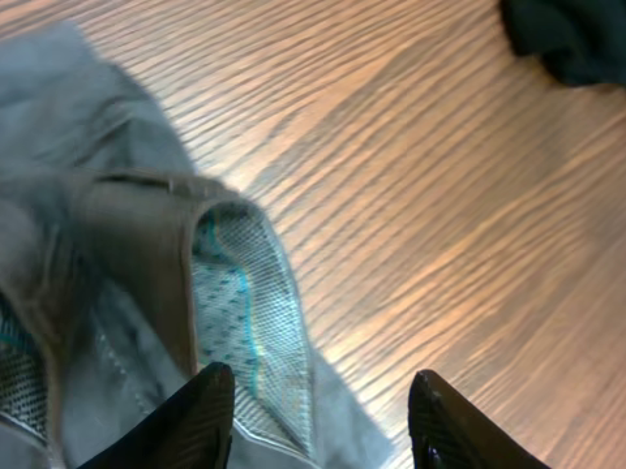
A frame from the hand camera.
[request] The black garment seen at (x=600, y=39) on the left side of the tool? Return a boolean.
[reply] false
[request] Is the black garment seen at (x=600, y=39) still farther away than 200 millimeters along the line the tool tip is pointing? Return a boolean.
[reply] true
